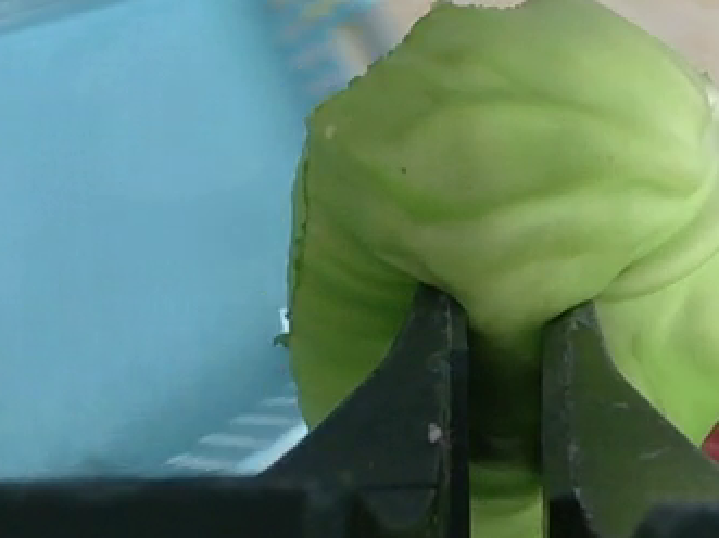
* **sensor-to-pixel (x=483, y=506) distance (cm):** 14.1
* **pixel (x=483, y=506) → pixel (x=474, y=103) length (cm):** 6.0
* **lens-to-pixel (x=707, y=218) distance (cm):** 13.4
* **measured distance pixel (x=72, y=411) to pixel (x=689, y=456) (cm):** 36.3
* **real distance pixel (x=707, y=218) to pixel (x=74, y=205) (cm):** 33.7
